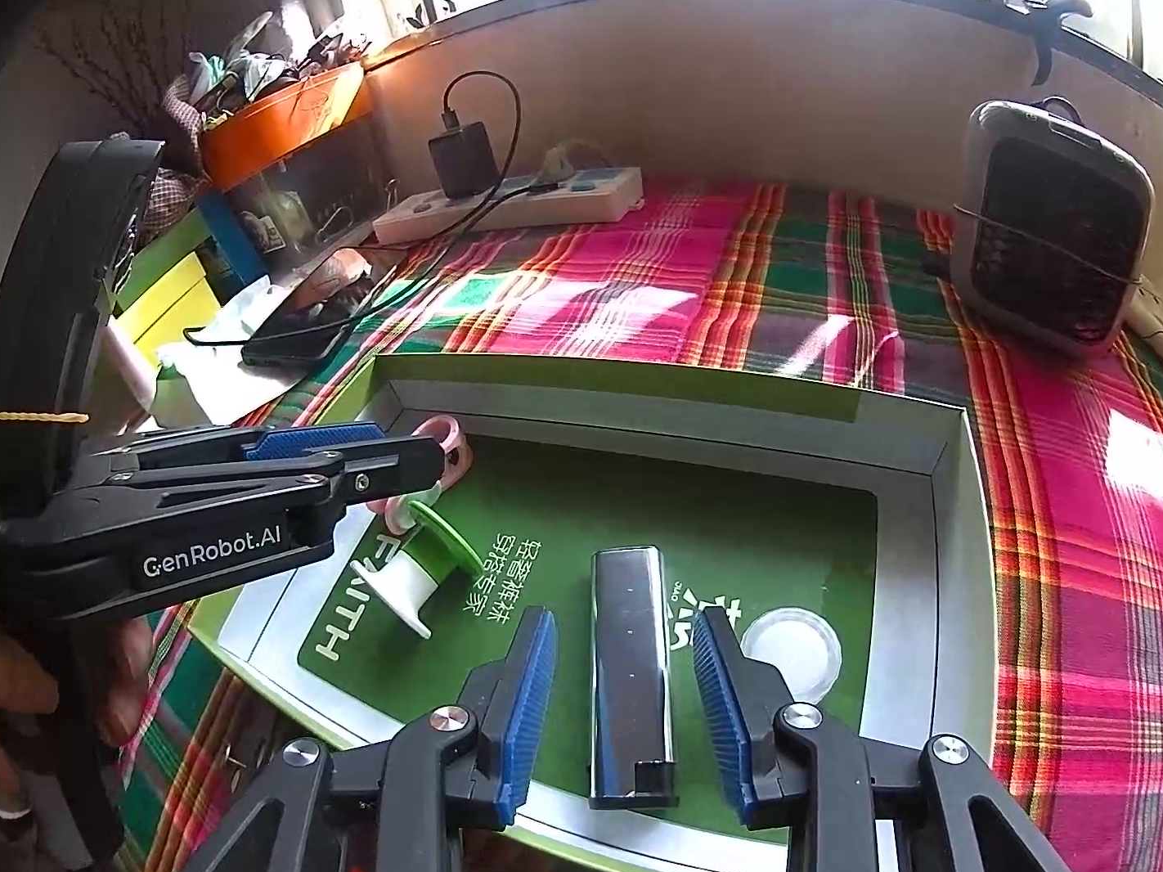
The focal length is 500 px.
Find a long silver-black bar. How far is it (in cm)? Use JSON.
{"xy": [630, 667], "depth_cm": 13.0}
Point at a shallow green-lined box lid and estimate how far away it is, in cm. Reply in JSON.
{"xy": [961, 537], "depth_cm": 12.8}
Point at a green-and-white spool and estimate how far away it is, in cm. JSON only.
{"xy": [416, 581], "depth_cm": 14.2}
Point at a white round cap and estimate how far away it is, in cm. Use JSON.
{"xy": [790, 652], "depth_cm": 11.9}
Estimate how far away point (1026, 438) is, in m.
0.17
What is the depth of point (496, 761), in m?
0.07
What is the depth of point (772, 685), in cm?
8.8
